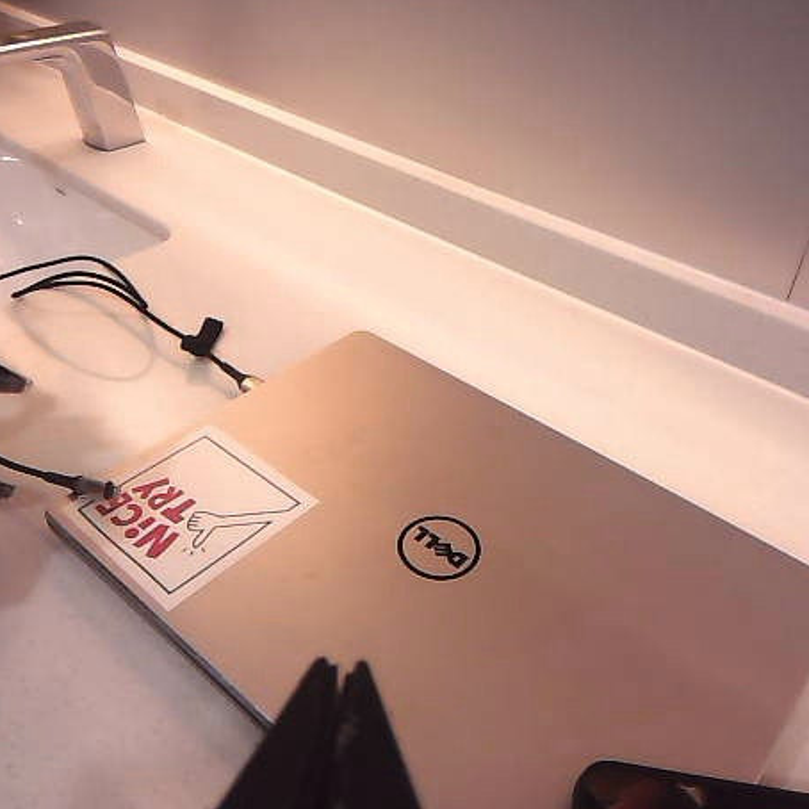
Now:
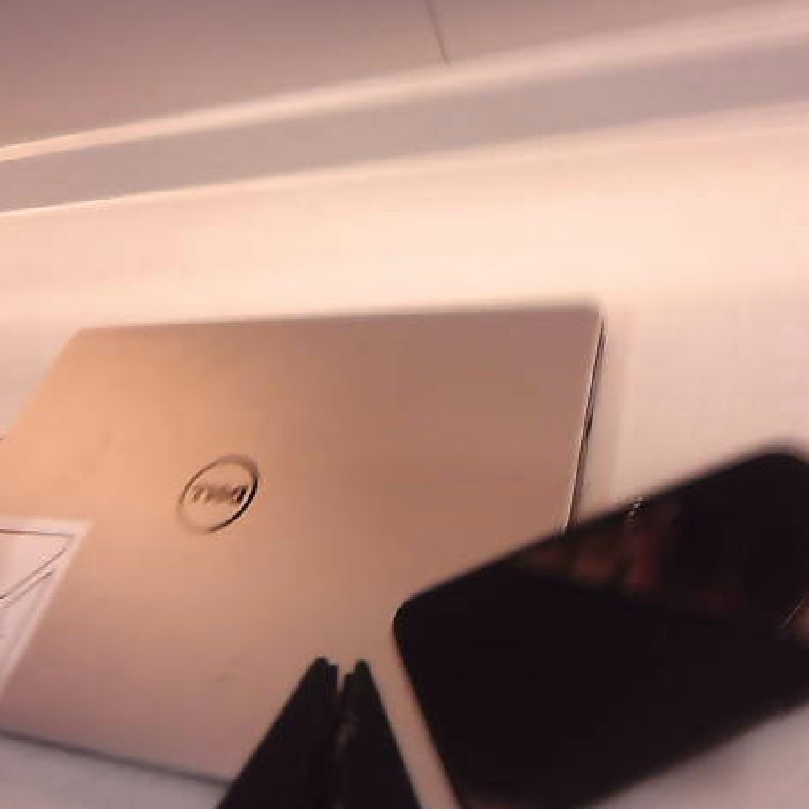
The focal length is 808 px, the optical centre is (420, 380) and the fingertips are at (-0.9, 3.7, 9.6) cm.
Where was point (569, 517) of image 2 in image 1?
[761, 773]
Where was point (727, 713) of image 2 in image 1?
out of view
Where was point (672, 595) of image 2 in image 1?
out of view
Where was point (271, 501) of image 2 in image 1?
[485, 582]
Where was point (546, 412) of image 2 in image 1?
[770, 664]
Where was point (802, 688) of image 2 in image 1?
out of view
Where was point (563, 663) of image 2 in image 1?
out of view
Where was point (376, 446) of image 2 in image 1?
[597, 595]
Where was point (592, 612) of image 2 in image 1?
out of view
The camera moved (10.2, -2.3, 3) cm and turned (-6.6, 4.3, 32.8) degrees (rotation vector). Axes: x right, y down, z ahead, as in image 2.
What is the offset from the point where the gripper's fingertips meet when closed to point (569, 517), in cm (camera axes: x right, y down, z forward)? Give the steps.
Match in image 1: (761, 773)
Lens distortion: small
With the camera's turn undone = (761, 773) rotated by (6.6, -4.3, -32.8) degrees = (806, 447)
Shift in x = 806 - 569 = 237 px
Pixels from centre = 806 - 420 = 386 px
Depth = (focal length * move right - pixels from centre * move ahead) / shift = (808 * 10.2 - 386 * 3) / 237 = (8241.6 - 1158) / 237 = 7083.6 / 237 = 29.9 cm
Right of the camera = (x - centre x) * depth / focal length = (569 - 420) * 29.9 / 808 = 5.5 cm
Down from the camera = (y - centre y) * depth / focal length = (517 - 380) * 29.9 / 808 = 5.1 cm
From the fingertips = (right, down, depth) - fingertips = (5.5, 5.1, 29.9) - (-0.9, 3.7, 9.6) = (6.4, 1.4, 20.3) cm
Would the fingertips close on that exact spot? no
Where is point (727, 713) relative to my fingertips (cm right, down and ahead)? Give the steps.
Match in image 1: out of view, so can't triangulate
Estimated depth ≈ 24.6 cm
Right of the camera = (x - centre x) * depth / focal length = (727 - 420) * 24.6 / 808 = 9.3 cm
Down from the camera = (y - centre y) * depth / focal length = (713 - 380) * 24.6 / 808 = 10.1 cm
From the fingertips = (right, down, depth) - fingertips = (9.3, 10.1, 24.6) - (-0.9, 3.7, 9.6) = (10.2, 6.4, 15.0) cm
Would the fingertips close on that exact spot? no
